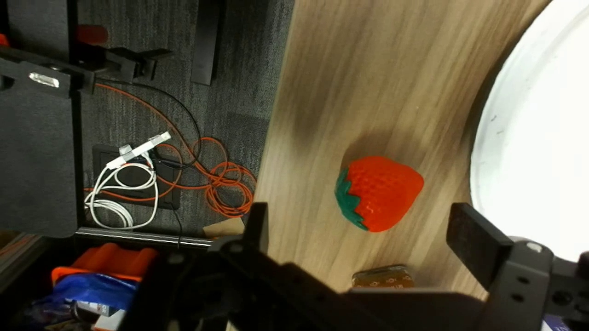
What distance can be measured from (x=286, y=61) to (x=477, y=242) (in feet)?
0.431

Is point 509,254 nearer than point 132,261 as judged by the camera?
Yes

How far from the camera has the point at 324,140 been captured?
0.687ft

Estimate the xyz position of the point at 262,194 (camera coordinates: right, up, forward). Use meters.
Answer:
(-0.022, -0.018, 0.224)

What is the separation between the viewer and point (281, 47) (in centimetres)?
117.8

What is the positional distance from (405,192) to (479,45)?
9.3 centimetres

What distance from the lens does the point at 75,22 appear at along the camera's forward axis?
27.3cm

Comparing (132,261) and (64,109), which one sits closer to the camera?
(64,109)

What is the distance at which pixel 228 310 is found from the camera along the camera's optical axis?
11.5 centimetres

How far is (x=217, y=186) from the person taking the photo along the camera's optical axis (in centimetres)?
140.8

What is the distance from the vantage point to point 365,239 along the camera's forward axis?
239 mm

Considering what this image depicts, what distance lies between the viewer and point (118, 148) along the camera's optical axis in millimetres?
1337

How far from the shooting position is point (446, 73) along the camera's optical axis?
19.4 centimetres

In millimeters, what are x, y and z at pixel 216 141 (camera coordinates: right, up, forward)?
(-313, 101, 1326)

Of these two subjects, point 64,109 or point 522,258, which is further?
point 64,109

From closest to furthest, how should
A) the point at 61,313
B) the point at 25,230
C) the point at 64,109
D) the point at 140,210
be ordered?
the point at 64,109
the point at 25,230
the point at 61,313
the point at 140,210

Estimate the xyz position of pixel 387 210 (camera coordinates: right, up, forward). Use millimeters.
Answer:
(49, -23, 182)

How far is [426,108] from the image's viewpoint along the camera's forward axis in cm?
20.2

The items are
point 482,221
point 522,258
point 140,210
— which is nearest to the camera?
point 522,258

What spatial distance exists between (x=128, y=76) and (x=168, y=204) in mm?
1199

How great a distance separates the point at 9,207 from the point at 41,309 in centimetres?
113.2

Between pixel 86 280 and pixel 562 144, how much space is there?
1318mm

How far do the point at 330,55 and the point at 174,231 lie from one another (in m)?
1.460
